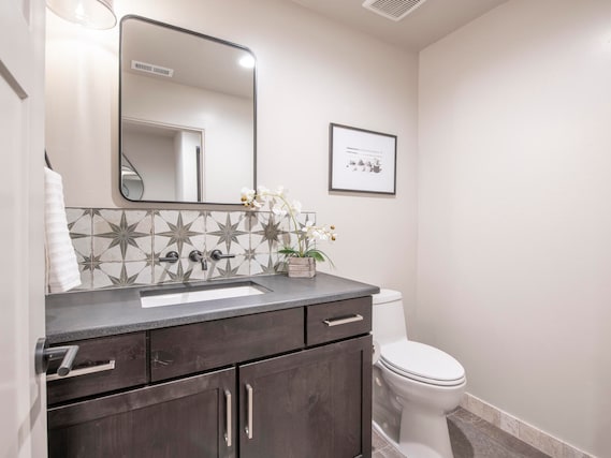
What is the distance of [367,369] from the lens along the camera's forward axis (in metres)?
1.39

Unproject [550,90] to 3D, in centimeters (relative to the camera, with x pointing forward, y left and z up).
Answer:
(162, -128, 72)

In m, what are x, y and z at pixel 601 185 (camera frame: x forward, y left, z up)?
(1.43, -1.38, 0.20)

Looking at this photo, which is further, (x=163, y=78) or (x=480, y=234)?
(x=480, y=234)

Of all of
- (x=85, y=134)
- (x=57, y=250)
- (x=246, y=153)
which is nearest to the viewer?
(x=57, y=250)

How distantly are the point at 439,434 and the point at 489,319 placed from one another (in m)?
0.73

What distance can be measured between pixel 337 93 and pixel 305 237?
936mm

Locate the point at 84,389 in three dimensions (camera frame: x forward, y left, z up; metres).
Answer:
(0.89, 0.60, -0.44)

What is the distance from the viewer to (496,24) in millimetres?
1850

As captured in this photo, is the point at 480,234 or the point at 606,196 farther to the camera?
the point at 480,234

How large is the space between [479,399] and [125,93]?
8.36 ft

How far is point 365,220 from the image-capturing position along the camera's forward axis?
212cm

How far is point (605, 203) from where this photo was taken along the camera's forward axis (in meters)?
1.42

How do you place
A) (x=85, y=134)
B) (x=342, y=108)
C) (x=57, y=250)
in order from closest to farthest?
1. (x=57, y=250)
2. (x=85, y=134)
3. (x=342, y=108)

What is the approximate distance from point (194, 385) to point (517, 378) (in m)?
1.74

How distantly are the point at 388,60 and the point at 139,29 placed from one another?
1.54 m

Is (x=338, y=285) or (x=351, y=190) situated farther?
(x=351, y=190)

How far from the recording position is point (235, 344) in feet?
3.59

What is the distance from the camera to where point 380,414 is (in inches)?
75.2

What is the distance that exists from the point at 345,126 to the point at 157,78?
1069 millimetres

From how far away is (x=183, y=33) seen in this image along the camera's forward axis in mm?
1549

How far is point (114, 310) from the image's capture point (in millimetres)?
1079

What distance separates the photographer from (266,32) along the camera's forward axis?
1.76 metres
